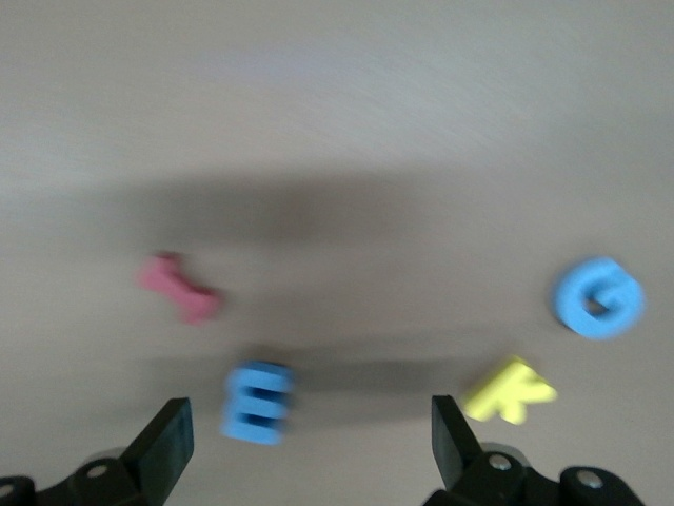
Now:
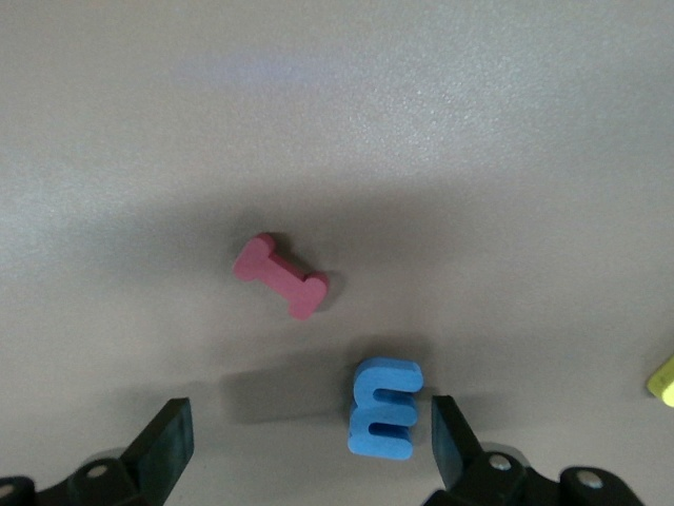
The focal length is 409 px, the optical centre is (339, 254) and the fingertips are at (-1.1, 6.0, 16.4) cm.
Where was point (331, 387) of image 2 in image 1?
[211, 383]
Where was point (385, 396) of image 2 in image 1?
[256, 393]
